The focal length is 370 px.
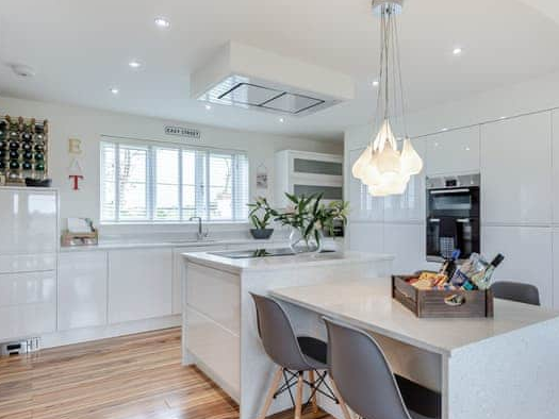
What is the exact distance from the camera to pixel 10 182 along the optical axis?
11.7 feet

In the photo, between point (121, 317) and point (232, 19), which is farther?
point (121, 317)

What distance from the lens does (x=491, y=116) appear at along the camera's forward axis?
3685 millimetres

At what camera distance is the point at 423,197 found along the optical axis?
4282 millimetres

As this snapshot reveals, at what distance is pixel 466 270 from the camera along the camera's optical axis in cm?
169

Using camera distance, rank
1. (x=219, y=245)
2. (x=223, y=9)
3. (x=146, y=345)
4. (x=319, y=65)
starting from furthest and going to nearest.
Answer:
(x=219, y=245), (x=146, y=345), (x=319, y=65), (x=223, y=9)

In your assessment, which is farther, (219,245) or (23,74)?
(219,245)

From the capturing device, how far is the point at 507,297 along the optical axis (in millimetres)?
2420

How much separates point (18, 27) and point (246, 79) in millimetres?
1487

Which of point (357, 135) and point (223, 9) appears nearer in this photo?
point (223, 9)

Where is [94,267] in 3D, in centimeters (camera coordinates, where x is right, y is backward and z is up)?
(-186, -366, -58)

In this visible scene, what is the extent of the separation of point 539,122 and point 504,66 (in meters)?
0.66

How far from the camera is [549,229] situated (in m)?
3.28

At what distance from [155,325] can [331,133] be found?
3561 millimetres

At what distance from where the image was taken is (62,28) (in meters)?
2.38

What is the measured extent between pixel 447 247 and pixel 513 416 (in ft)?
8.92

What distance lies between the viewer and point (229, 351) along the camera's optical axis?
238cm

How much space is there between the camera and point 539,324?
1482 mm

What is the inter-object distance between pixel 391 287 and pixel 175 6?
2.01 meters

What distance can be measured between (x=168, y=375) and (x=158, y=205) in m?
2.34

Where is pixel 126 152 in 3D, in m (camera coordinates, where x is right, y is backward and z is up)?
(-1.85, -4.45, 0.68)

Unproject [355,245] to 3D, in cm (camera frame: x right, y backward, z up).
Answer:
(102, -511, -49)

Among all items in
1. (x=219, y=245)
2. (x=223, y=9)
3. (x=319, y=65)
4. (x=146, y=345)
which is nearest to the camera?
(x=223, y=9)
